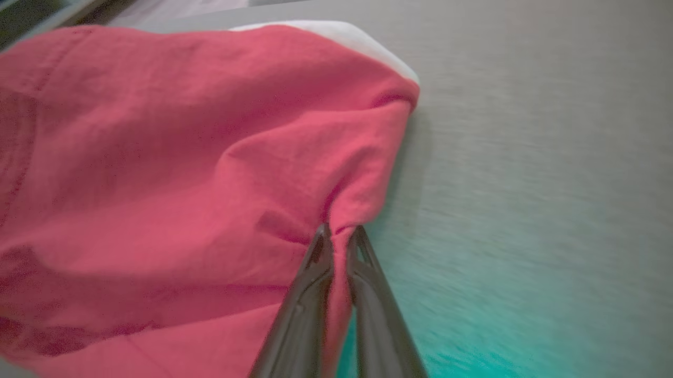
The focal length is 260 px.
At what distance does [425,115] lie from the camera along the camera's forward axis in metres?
0.14

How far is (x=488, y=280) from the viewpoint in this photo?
94 millimetres

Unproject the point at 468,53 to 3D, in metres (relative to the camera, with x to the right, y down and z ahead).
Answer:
(0.084, -0.100, 0.163)

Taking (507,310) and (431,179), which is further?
(431,179)

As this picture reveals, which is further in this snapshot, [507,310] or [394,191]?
[394,191]

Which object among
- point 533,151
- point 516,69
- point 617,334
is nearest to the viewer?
point 617,334

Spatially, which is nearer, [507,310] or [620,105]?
[507,310]

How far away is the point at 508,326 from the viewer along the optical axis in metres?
0.09

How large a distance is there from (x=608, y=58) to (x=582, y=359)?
0.17 meters

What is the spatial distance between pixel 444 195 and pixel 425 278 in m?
0.04

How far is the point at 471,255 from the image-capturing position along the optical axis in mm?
100

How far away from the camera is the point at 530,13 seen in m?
0.18

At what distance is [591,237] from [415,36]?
0.17 metres

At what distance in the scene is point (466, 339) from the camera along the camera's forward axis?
0.09m

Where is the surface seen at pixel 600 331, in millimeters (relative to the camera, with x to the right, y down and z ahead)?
(87, 40, 80)

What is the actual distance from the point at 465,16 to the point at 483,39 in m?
0.04

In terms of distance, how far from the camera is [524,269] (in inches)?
3.69

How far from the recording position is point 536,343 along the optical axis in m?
0.08

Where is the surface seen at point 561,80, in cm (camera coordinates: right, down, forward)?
(12.2, -7.1, 13.6)

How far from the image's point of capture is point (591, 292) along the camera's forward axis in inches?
3.38

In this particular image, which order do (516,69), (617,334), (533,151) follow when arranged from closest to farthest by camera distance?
(617,334), (533,151), (516,69)

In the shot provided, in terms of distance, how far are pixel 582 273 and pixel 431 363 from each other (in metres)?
0.06

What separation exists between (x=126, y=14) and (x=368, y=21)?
239.1 centimetres
